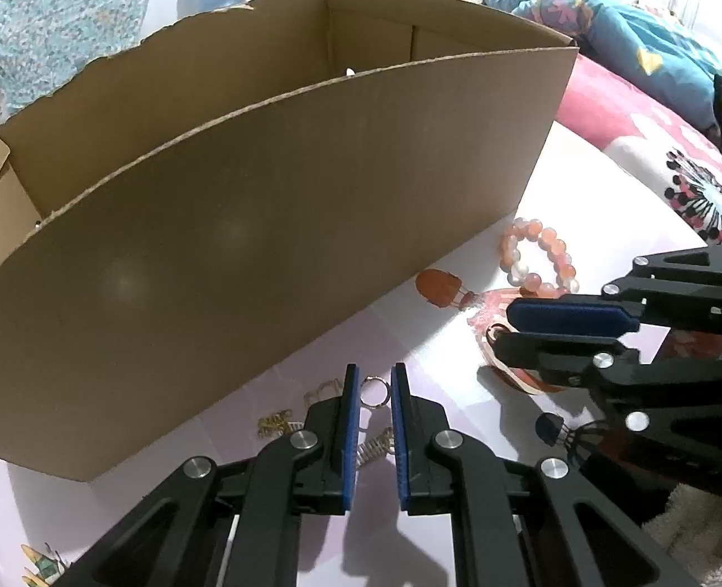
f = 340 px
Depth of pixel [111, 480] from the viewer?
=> 112 millimeters
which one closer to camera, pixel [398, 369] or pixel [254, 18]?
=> pixel [398, 369]
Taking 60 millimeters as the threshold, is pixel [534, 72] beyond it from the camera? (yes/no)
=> yes
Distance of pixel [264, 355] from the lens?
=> 133 millimeters
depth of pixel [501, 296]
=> 164 millimeters
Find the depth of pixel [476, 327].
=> 155 millimeters
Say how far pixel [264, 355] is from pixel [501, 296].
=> 116 millimeters
